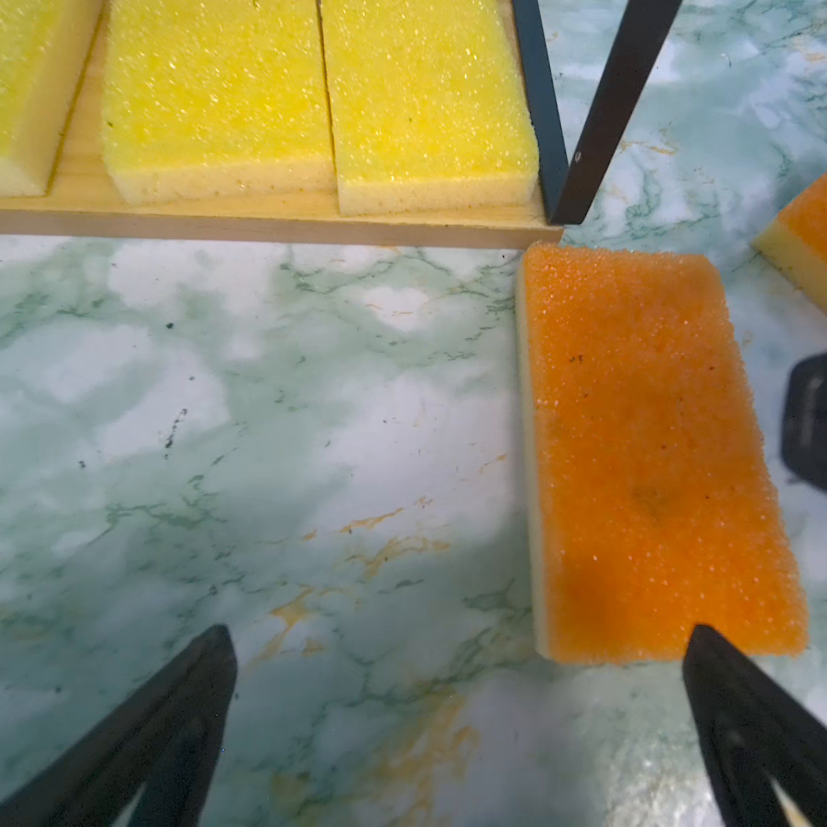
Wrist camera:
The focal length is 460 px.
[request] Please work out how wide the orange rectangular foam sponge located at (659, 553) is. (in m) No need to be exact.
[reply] 0.07 metres
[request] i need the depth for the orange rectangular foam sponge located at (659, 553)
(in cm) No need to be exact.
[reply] 12 centimetres
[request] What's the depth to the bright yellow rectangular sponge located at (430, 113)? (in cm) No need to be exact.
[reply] 16 centimetres
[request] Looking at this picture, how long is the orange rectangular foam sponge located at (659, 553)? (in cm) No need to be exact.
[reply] 11 centimetres
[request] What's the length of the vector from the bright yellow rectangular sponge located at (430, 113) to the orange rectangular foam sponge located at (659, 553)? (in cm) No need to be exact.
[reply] 15 centimetres
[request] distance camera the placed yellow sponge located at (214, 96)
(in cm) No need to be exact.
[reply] 15 centimetres
